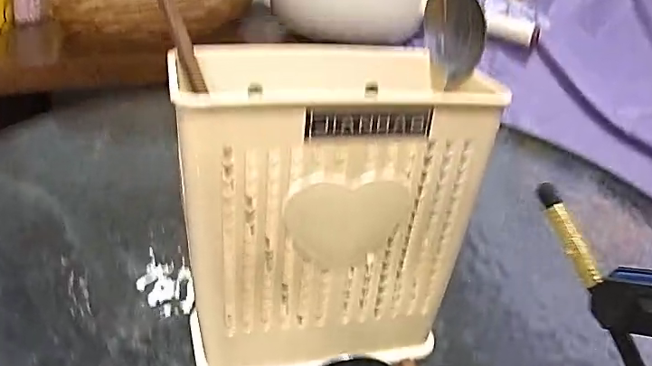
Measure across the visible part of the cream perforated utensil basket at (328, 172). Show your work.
Physical span ≈ 13.0 cm
Opposite edges: (186, 220), (477, 193)
Span in the image = √((477 − 186)² + (220 − 193)²) = 292 px
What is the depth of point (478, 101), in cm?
22.0
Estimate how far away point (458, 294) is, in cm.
36.7
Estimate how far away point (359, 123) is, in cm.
21.3
